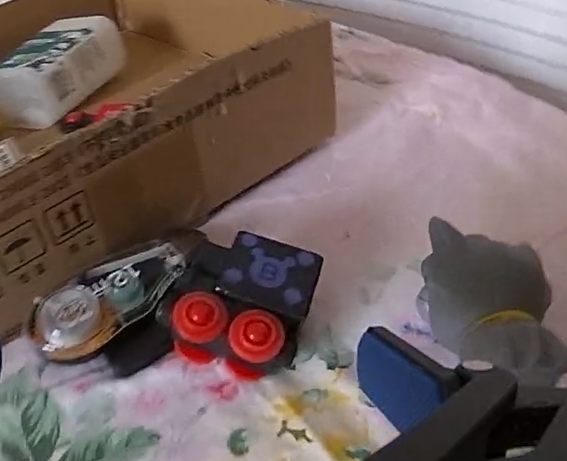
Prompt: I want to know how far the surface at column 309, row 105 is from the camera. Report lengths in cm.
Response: 29.6 centimeters

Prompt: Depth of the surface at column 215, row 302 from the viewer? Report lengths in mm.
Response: 203 millimeters

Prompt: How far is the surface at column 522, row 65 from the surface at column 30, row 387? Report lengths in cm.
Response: 49.2 centimeters

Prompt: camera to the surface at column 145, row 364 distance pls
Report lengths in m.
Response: 0.218 meters

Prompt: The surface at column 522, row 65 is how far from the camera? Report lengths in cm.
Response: 50.1 centimeters

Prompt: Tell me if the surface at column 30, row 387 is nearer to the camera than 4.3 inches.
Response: no

